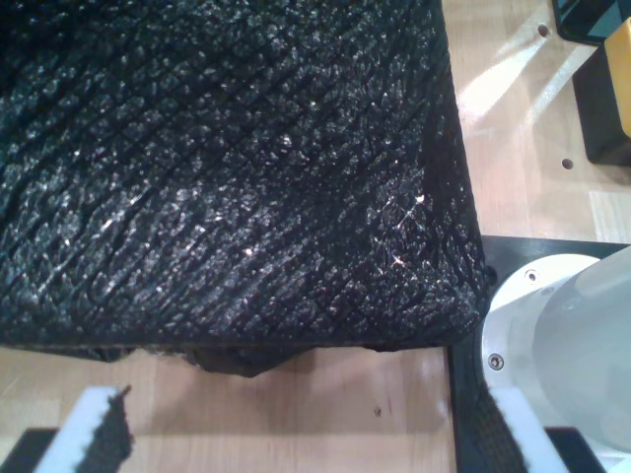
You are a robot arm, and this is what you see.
What's the distance from my viewpoint to the surface at (514, 236)? 13.7 inches
So how far away from us is the surface at (341, 321) in this picture? 8.6 inches
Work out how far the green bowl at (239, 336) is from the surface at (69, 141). green bowl not visible
